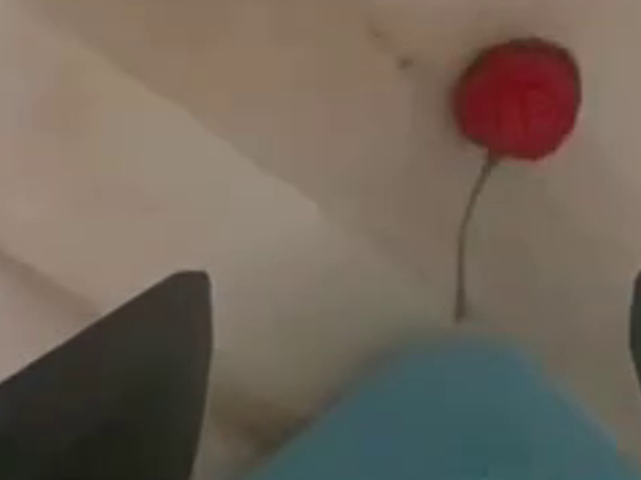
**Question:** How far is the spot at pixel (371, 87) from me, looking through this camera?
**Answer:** The spot at pixel (371, 87) appears at a camera distance of 17.1 centimeters.

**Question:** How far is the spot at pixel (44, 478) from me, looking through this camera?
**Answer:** The spot at pixel (44, 478) appears at a camera distance of 6.3 centimeters.

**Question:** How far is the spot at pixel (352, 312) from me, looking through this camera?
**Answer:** The spot at pixel (352, 312) appears at a camera distance of 19.2 centimeters.

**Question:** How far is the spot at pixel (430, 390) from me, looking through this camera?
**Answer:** The spot at pixel (430, 390) appears at a camera distance of 17.4 centimeters.

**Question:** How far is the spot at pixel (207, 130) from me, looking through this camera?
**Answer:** The spot at pixel (207, 130) appears at a camera distance of 17.4 centimeters.

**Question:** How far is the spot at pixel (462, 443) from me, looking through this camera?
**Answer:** The spot at pixel (462, 443) appears at a camera distance of 15.0 centimeters.

